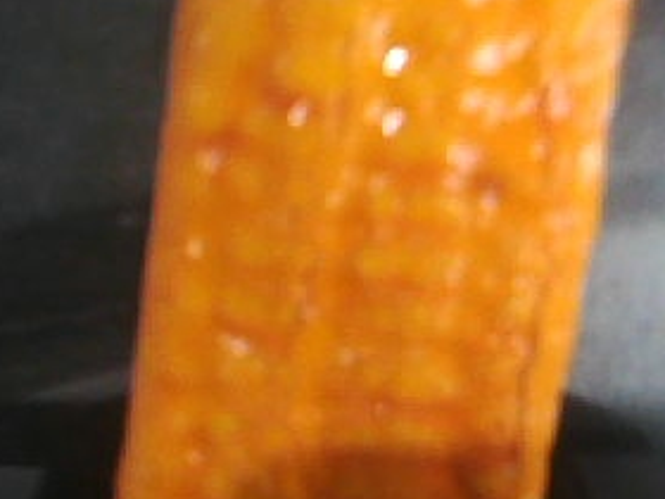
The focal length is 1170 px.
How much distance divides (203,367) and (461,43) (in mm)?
35

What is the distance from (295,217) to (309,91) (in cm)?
1.1

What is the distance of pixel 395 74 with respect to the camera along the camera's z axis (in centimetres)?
8.9

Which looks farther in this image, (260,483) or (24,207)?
(24,207)

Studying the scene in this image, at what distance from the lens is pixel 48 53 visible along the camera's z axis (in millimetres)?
126

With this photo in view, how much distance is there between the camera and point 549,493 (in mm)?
121

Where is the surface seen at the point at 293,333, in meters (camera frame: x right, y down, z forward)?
(-0.003, 0.007, 0.099)

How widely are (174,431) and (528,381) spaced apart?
0.031 meters

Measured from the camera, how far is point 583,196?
0.094 m

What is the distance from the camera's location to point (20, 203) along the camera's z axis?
5.11 inches

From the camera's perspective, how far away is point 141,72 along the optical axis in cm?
12.6

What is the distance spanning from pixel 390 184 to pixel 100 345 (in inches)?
2.14

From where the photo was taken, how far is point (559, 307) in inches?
3.97

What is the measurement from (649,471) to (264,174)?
0.051 meters

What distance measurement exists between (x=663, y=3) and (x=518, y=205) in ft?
0.136

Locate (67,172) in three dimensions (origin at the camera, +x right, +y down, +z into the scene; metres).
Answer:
(-0.029, -0.009, 0.129)

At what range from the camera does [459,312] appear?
98 millimetres

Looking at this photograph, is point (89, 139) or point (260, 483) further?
point (89, 139)

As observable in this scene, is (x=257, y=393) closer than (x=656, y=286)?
Yes

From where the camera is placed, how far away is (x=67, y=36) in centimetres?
12.6

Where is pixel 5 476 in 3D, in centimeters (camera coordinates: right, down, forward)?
(-3.2, 2.2, 11.3)
